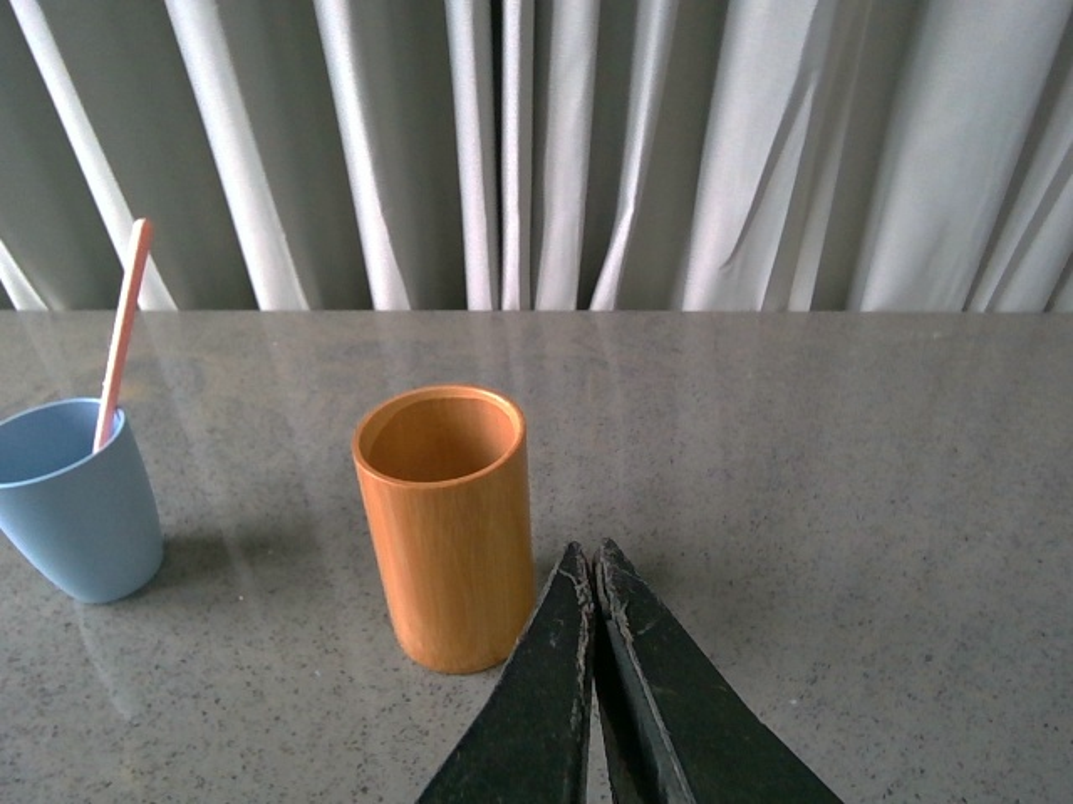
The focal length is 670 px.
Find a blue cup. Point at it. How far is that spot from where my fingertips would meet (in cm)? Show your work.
Where the fingertips would meet: pixel (588, 558), depth ≈ 10.0 cm
Blue cup: pixel (79, 518), depth ≈ 34.7 cm
Forward = object depth - fingertip depth = 34.7 - 10.0 = 24.7 cm
Right of the fingertips ≈ -24.8 cm
Down from the fingertips ≈ 3.5 cm
Straight-line distance = √(forward² + right² + down²) = √(24.7² + (-24.8)² + 3.5²) = 35.2 cm
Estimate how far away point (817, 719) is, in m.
0.324
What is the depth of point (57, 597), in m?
0.395
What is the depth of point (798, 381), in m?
0.583
